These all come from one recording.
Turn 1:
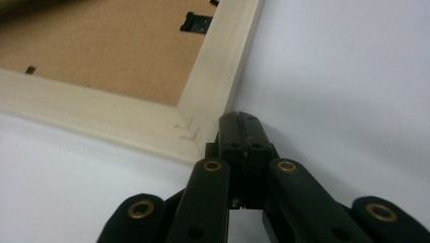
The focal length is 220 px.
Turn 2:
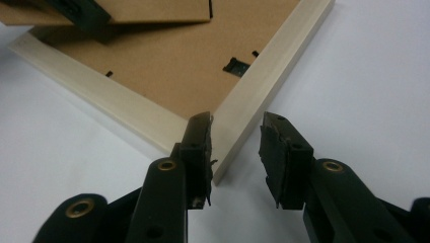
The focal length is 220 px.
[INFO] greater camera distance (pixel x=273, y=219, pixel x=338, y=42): pixel x=338, y=42
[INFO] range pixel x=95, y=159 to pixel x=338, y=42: 21.3 centimeters
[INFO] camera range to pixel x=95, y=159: 15.7 centimeters
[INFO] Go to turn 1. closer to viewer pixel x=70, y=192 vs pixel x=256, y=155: pixel x=256, y=155
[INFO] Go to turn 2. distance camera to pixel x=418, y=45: 17.2 centimeters
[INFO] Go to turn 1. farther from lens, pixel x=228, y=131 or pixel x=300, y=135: pixel x=300, y=135
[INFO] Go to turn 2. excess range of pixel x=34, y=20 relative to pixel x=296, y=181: 9.7 centimeters
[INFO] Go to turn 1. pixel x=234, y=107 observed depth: 12.0 centimeters
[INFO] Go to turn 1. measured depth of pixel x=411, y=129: 11.3 centimeters
